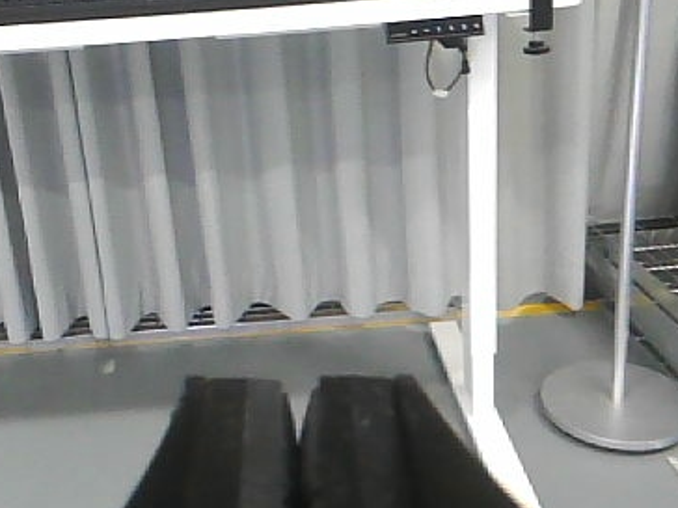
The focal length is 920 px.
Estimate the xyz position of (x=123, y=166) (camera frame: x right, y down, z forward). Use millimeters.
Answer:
(-466, -190, 1978)

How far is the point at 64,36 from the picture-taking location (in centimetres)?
115.1

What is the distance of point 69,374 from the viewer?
6.618ft

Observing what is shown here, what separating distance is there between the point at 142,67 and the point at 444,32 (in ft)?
2.849

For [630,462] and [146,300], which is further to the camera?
[146,300]

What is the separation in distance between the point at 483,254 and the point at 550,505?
428mm

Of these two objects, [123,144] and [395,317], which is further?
[395,317]

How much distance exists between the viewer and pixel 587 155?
6.720 ft

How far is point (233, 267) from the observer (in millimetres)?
2093

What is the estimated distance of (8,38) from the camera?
1146 millimetres

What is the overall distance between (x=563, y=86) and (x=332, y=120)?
496 millimetres

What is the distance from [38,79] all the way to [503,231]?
1.077m

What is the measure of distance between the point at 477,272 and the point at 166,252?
0.743 metres

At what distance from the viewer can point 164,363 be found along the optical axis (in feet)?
6.696

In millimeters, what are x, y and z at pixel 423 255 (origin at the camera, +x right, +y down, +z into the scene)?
(191, 3, 2106)

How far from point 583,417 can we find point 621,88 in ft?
2.594

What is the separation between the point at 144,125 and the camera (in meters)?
1.922

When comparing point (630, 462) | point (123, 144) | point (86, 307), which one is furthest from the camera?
point (86, 307)

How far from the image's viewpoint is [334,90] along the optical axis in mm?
1939

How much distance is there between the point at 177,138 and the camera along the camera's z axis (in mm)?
1968

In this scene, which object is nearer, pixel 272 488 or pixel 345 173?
pixel 272 488

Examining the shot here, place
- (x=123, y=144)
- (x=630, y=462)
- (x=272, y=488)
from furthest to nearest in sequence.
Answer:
(x=123, y=144) > (x=630, y=462) > (x=272, y=488)

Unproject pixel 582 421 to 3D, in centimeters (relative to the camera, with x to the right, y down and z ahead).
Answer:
(44.8, 30.8, 176.0)
